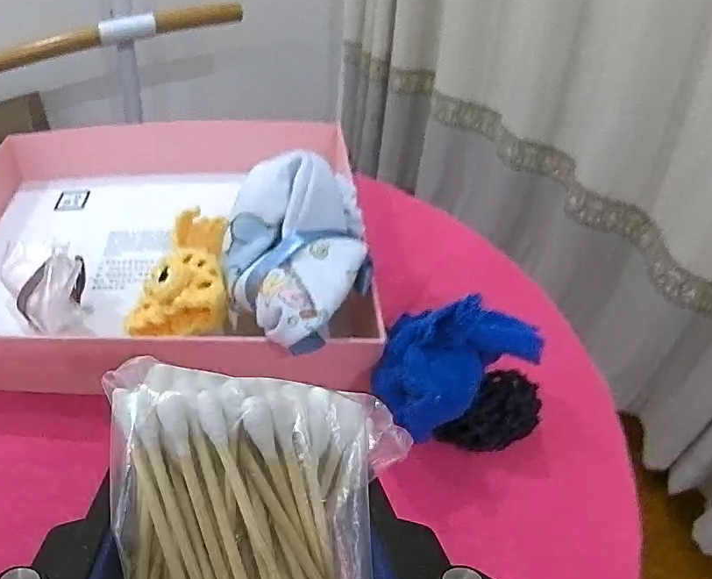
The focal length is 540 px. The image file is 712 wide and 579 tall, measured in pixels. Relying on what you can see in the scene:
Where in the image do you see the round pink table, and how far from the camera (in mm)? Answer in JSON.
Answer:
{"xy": [507, 524], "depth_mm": 239}

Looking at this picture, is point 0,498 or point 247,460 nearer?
point 247,460

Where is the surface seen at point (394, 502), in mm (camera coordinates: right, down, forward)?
(21, 98, 241)

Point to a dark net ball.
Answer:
(494, 414)

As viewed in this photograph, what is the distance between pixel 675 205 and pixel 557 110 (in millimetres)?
334

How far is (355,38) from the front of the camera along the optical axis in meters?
1.392

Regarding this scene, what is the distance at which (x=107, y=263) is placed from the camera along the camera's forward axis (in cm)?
33.4

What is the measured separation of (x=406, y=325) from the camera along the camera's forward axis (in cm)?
26.2

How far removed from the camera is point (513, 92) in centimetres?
111.2

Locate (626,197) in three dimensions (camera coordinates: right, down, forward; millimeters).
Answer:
(550, -191, 989)

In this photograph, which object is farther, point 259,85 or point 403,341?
point 259,85

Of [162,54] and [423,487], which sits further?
[162,54]

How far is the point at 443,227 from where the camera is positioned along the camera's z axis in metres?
0.416

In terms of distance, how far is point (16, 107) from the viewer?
1082 mm

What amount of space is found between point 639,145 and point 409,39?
0.615m

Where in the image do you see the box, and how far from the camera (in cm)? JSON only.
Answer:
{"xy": [24, 365], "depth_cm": 23.7}

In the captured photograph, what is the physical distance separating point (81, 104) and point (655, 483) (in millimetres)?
1636

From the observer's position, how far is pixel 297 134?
423 millimetres

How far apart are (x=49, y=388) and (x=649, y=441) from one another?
1199mm

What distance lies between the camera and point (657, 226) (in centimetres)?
95.0
